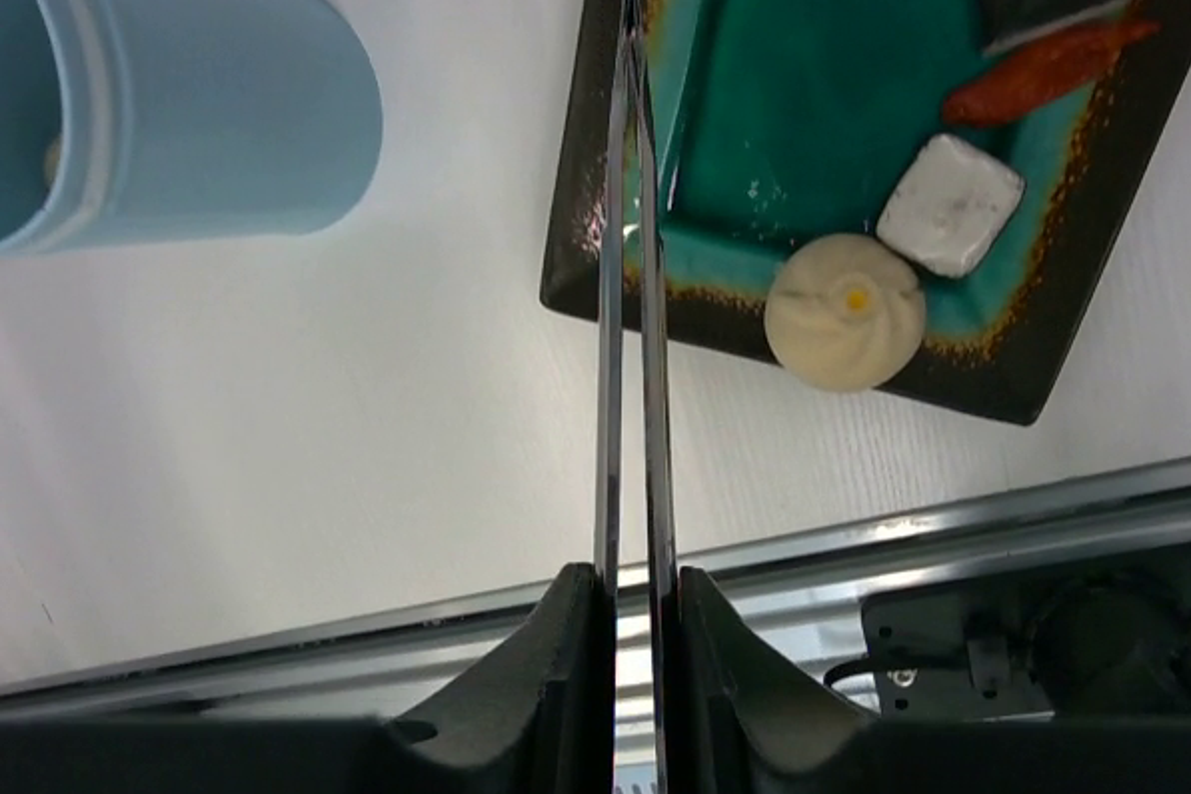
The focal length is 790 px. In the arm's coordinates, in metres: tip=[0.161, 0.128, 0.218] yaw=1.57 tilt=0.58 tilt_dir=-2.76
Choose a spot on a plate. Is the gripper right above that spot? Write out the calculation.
Plate: at (796, 107)
Where the gripper would land: (759, 371)
Offset right in the image ≈ 0.012 m
Offset up in the image ≈ 0.104 m
Image right, in the arm's axes = (cos(yaw), sin(yaw)) = (cos(1.57), sin(1.57)) = (0.001, 1.000)
Image up, in the arm's axes = (-sin(yaw), cos(yaw)) = (-1.000, 0.001)
Move = offset right × image right + offset up × image up = 0.012 × (0.001, 1.000) + 0.104 × (-1.000, 0.001) = (-0.104, 0.012) m
New position = tip + move = (0.161, 0.128) + (-0.104, 0.012) = (0.057, 0.140) m
Distance to move = √((-0.104)² + 0.012²) = 0.105 m
Lined up (within 0.02 m)? 0.105 ≥ 0.02, so no
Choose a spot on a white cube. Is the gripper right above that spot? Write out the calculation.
White cube: at (948, 211)
Where the gripper would land: (759, 371)
Offset right in the image ≈ 0.068 m
Offset up in the image ≈ 0.066 m
Image right, in the arm's axes = (cos(yaw), sin(yaw)) = (cos(1.57), sin(1.57)) = (0.001, 1.000)
Image up, in the arm's axes = (-sin(yaw), cos(yaw)) = (-1.000, 0.001)
Move = offset right × image right + offset up × image up = 0.068 × (0.001, 1.000) + 0.066 × (-1.000, 0.001) = (-0.066, 0.068) m
New position = tip + move = (0.161, 0.128) + (-0.066, 0.068) = (0.095, 0.196) m
Distance to move = √((-0.066)² + 0.068²) = 0.095 m
Lined up (within 0.02 m)? 0.095 ≥ 0.02, so no
